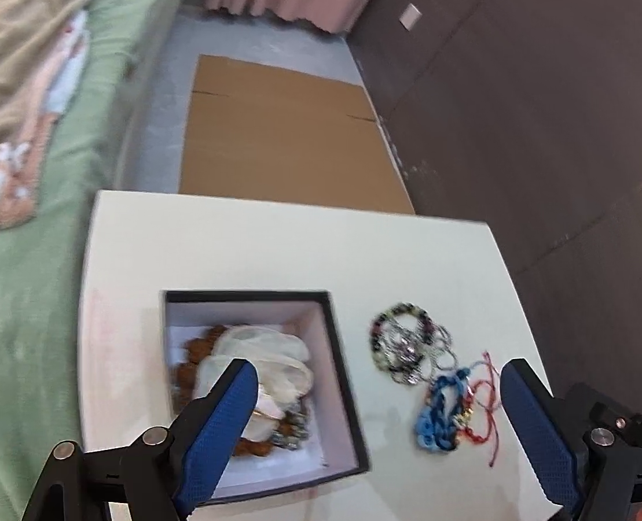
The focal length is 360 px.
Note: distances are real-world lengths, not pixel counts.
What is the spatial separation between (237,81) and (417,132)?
63.4 centimetres

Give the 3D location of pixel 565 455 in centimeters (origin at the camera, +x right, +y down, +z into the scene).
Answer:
(5.3, 4.5, 5.7)

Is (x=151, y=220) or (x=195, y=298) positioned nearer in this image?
(x=195, y=298)

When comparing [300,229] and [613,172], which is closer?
[300,229]

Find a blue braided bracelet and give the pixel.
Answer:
(441,407)

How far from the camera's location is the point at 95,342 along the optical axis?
203 mm

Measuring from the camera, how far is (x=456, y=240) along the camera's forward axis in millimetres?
391

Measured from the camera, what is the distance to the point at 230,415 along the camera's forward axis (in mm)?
93

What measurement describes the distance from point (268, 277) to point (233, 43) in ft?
4.276

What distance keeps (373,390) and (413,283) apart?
11.8 cm

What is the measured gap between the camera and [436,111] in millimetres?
991

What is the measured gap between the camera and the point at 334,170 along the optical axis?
1044 millimetres

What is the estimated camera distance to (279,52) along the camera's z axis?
4.196 ft

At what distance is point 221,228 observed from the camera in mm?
286

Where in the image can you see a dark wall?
(606, 95)

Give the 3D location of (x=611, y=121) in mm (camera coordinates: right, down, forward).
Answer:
(574, -292, 502)

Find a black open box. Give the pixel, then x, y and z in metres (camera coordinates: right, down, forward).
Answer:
[342, 373], at (0.012, 0.069, 0.210)

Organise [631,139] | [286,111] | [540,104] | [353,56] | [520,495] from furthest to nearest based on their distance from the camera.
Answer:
[353,56] > [286,111] > [540,104] > [631,139] > [520,495]

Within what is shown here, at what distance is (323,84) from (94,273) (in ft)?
4.128

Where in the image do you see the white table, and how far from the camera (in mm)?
(288, 246), 304 mm

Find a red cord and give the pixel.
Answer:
(484, 401)

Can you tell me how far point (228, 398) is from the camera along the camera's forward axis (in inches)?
3.71
